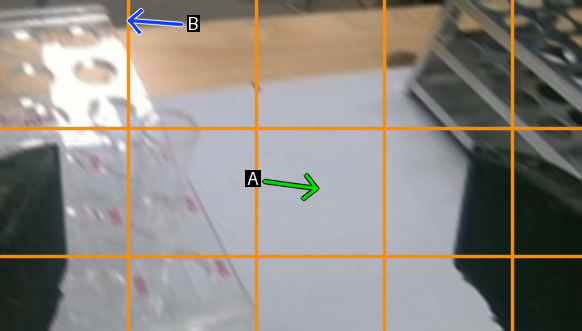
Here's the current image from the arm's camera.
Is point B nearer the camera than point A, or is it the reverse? It looks like point A is nearer.
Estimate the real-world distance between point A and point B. Around 57 inches.
